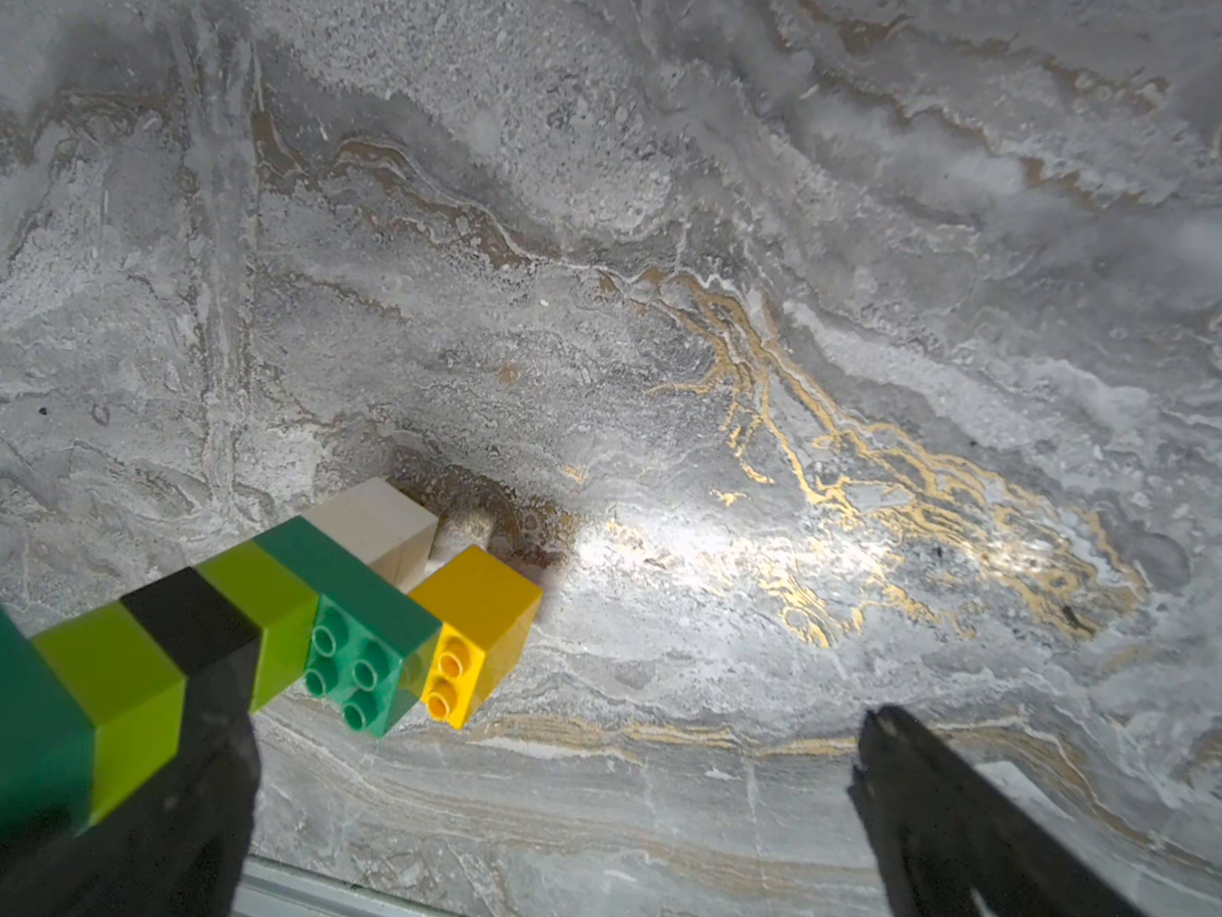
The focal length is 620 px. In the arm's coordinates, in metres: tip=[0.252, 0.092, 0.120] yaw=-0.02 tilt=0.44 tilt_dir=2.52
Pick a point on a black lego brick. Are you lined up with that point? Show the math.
Black lego brick: pixel (194, 623)
Going straight down, the gripper lands at: (701, 486)
Gap right in the picture: about -0.115 m
Gap up in the picture: about -0.021 m
Picture right, in the arm's axes = (cos(yaw), sin(yaw)) = (cos(-0.02), sin(-0.02)) = (1.000, -0.020)
Picture up, in the arm's axes = (-sin(yaw), cos(yaw)) = (0.020, 1.000)
Move = gap right * picture right + gap up * picture up = -0.115 * (1.000, -0.020) + (-0.021) * (0.020, 1.000) = (-0.115, -0.019) m
Goal = tip + move = (0.252, 0.092) + (-0.115, -0.019) = (0.137, 0.073) m
Distance to move = sqrt((-0.115)^2 + (-0.019)^2) = 0.117 m
Lined up (within 0.02 m)? 0.117 >= 0.02, so no
